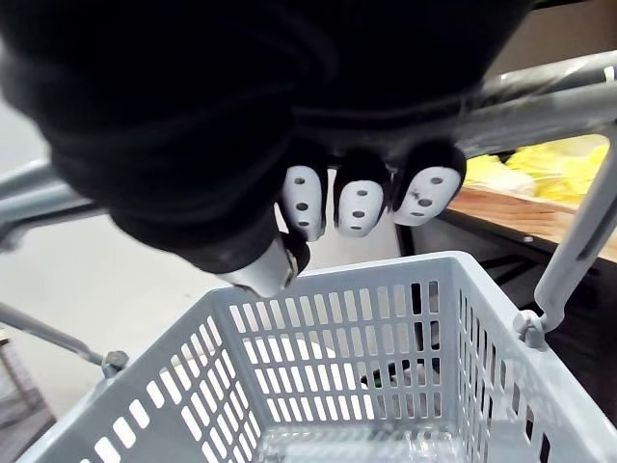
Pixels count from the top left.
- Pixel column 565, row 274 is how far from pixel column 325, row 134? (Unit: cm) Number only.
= 9.2
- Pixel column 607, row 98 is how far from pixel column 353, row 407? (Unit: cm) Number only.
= 35.9
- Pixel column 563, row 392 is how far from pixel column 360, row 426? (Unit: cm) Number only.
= 26.5
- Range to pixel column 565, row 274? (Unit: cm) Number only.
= 9.4
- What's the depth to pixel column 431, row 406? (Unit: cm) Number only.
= 28.8
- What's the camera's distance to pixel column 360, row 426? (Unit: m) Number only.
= 0.313
